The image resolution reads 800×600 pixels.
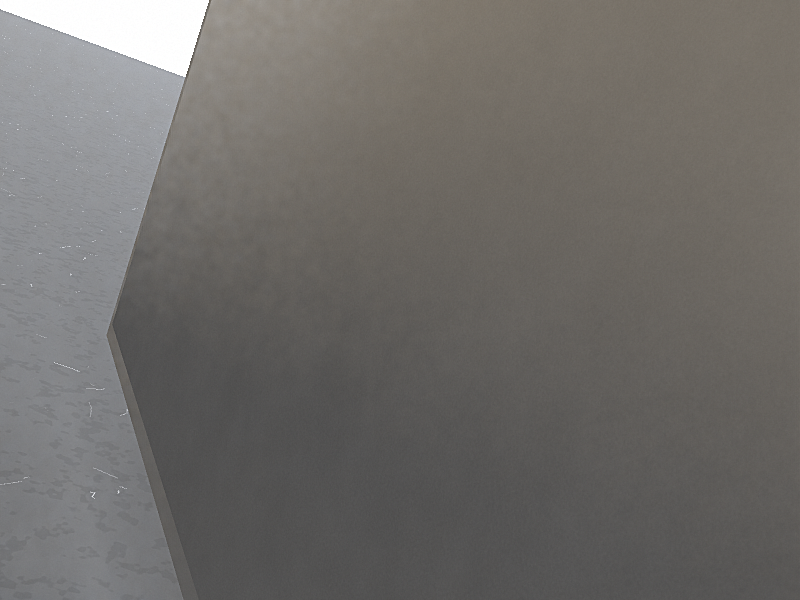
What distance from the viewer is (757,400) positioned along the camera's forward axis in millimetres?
141

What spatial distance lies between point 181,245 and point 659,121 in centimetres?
32.9

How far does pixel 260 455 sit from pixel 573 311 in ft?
0.52

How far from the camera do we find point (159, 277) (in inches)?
19.18

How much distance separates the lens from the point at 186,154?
1.624ft

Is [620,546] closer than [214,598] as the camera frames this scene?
Yes

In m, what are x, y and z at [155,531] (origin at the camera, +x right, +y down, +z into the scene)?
(-0.140, 0.133, 0.526)

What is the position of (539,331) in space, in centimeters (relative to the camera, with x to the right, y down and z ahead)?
(2.9, 0.7, 19.2)

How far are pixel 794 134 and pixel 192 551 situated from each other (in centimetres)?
27.5

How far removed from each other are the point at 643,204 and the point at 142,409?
1.123 feet

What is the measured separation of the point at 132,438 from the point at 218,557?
32.4 centimetres

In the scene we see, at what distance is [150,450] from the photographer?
431mm

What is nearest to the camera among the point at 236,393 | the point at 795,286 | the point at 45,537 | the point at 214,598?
the point at 795,286

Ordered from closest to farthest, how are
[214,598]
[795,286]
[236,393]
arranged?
1. [795,286]
2. [214,598]
3. [236,393]

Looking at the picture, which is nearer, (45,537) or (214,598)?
(214,598)

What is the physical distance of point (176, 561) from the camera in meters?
0.36

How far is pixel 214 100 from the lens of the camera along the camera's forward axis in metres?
0.47

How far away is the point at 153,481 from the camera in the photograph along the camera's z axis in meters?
0.41

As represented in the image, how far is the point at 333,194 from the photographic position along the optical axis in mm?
304

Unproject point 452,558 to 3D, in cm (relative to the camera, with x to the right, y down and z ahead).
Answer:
(1.1, 5.7, 20.1)

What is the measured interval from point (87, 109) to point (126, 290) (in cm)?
165.1

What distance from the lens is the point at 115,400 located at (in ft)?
2.21

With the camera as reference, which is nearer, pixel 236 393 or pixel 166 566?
pixel 236 393
